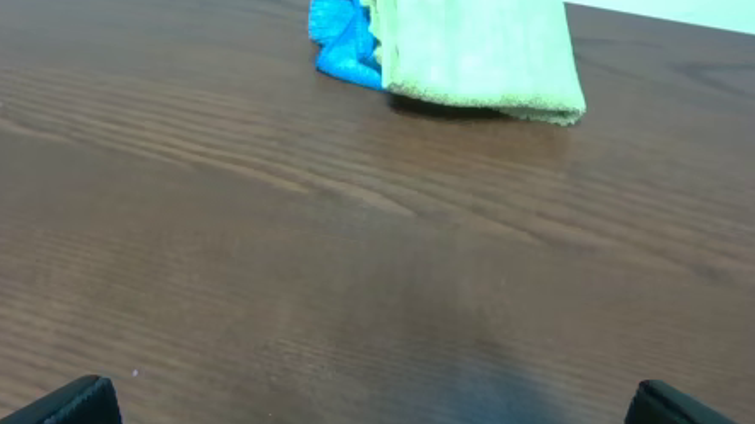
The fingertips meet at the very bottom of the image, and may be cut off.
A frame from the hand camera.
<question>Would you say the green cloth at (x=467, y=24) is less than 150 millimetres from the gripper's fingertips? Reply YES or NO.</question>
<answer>NO</answer>
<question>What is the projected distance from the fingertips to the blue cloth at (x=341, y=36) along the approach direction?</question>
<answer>That'd be 37.0 centimetres.</answer>
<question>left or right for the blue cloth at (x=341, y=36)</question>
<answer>From what I can see, left.</answer>
